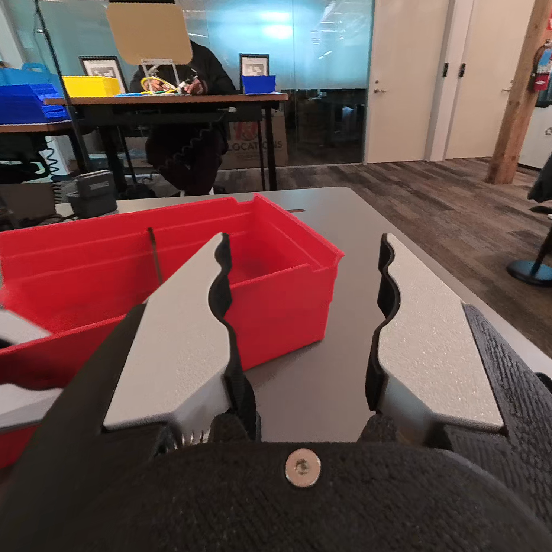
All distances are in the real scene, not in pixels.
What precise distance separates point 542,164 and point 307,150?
297.0cm

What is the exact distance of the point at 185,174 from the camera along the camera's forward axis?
7.056 feet

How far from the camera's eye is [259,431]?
234 millimetres

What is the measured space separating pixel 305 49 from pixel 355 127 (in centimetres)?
109.8

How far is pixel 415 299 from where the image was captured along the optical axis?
0.088 m

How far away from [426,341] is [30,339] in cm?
22.5

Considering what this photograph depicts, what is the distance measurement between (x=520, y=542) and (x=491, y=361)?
0.121 ft

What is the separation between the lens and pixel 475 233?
196.6 cm

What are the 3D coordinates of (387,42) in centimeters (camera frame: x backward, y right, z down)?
(-331.6, 134.8, -281.1)

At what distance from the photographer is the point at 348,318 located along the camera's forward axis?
337mm

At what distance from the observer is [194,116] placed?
1645 mm

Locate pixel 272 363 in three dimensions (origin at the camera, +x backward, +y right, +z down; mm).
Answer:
(-292, -1, 82)

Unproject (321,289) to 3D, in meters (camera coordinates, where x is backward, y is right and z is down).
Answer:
(-0.265, 0.042, 0.011)

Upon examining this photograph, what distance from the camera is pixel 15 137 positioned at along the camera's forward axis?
1663 millimetres

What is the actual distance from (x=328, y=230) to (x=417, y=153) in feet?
14.276

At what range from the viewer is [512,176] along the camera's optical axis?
2.882 metres

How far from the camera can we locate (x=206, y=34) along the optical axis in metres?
3.223

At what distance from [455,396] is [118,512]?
0.064 metres
